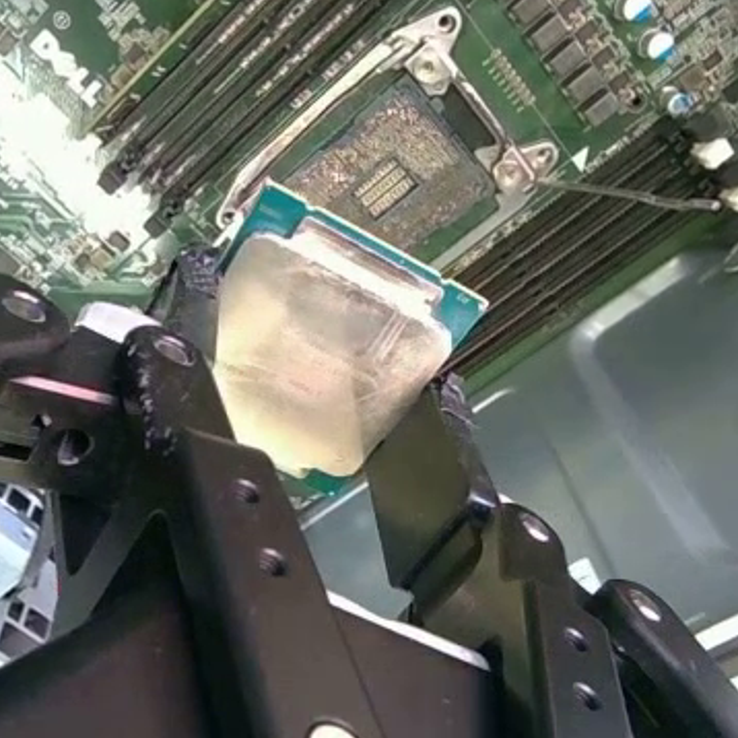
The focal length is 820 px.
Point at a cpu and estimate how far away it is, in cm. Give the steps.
Location: (322, 355)
Opposite edges: (218, 290), (414, 400)
Span in pixels = √((414 − 218)² + (400 − 290)²) = 225 px
True span ≈ 4.0 cm
Distance = focal length × true span ÷ span in pixels = 820 × 4.0 ÷ 225 = 14.6 cm
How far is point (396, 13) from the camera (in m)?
0.252
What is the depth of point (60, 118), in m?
0.271
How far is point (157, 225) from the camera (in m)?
0.290
